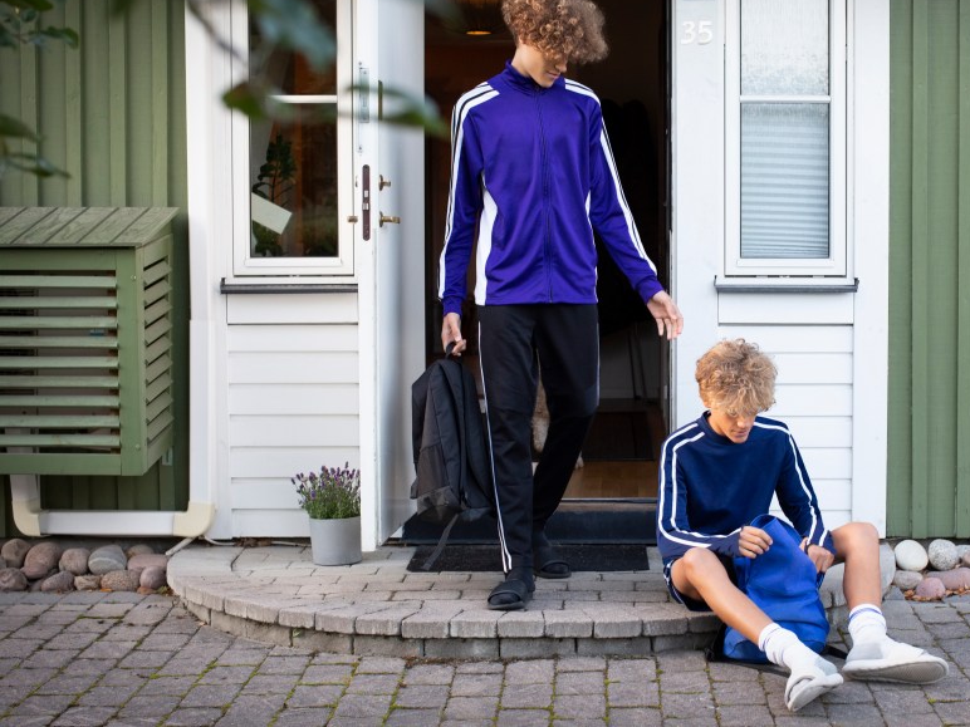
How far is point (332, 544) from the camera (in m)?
4.453
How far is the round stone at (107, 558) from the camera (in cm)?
464.8
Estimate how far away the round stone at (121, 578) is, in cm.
457.4
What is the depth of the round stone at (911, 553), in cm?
464.5
